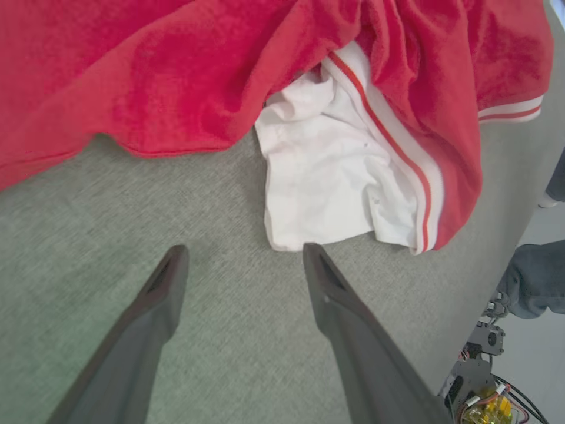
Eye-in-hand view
Euclidean the spot at x=210, y=382–the spot at x=172, y=228 (mm) = 80
range to the spot at x=210, y=382 (mm) = 144
viewer distance to the spot at x=425, y=109 (mm) = 188
